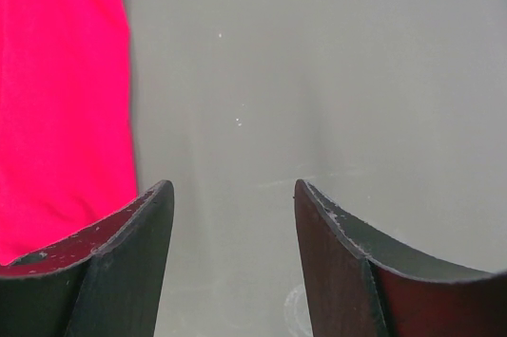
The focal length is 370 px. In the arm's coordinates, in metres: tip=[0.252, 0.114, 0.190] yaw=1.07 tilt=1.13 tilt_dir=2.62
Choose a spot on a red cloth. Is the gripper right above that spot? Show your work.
Red cloth: pixel (36, 164)
Where the gripper would land: (226, 212)
Error right in the picture ~ -0.158 m
Error up in the picture ~ 0.037 m
Picture right, in the arm's axes = (cos(yaw), sin(yaw)) = (cos(1.07), sin(1.07)) = (0.480, 0.877)
Picture up, in the arm's axes = (-sin(yaw), cos(yaw)) = (-0.877, 0.480)
Move = error right * picture right + error up * picture up = -0.158 * (0.480, 0.877) + 0.037 * (-0.877, 0.480) = (-0.108, -0.121) m
Goal = tip + move = (0.252, 0.114) + (-0.108, -0.121) = (0.144, -0.007) m
Distance to move = sqrt((-0.108)**2 + (-0.121)**2) = 0.162 m
Lined up (within 0.02 m)? 0.162 >= 0.02, so no
